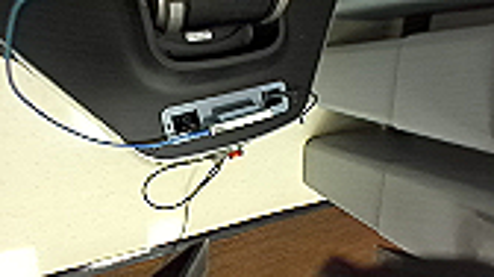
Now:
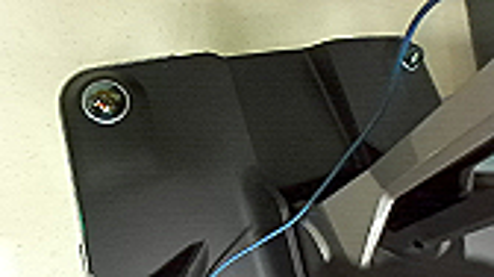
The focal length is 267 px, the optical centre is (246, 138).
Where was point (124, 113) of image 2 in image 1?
out of view
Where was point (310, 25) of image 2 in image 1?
out of view
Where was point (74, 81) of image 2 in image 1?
out of view
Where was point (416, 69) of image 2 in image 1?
out of view
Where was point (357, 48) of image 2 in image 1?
out of view
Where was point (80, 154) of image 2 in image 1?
out of view
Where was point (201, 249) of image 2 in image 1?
on the gripper
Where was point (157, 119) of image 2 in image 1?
out of view
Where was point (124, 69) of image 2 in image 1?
out of view
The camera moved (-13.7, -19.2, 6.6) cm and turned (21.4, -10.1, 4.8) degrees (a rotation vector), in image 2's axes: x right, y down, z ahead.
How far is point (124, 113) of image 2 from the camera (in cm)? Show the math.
Same point in image 1: out of view, so can't triangulate
Estimated depth ~ 33.5 cm
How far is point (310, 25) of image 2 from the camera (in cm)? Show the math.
Same point in image 1: out of view, so can't triangulate
Estimated depth ~ 82.4 cm
